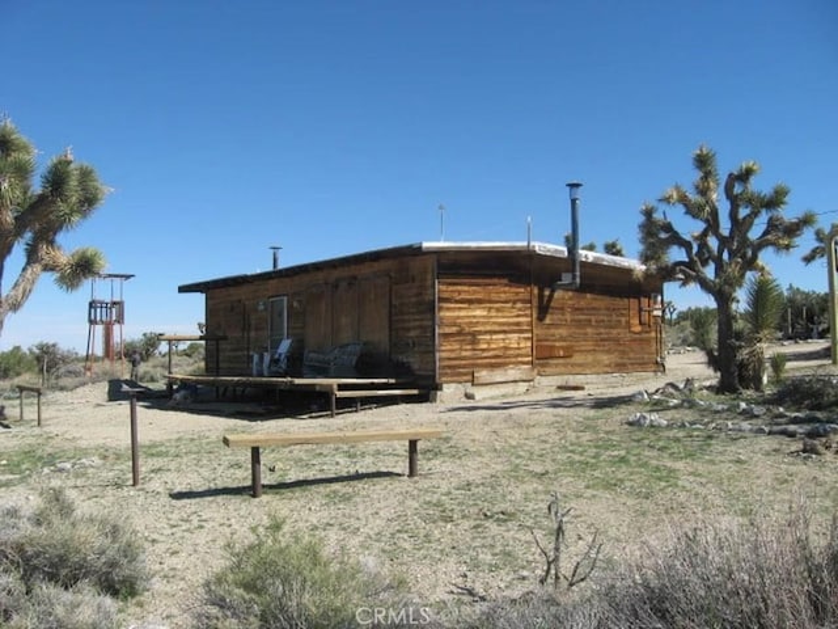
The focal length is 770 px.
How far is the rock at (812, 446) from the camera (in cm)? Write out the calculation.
Edge pixels: (800, 448), (826, 450)
True size ≈ 26.7 cm
Size in the image = √((826 - 800)² + (450 - 448)²) = 26 px
Distance from the camera = focal length · true size / size in the image = 770 · 26.7 / 26 = 790.7 cm
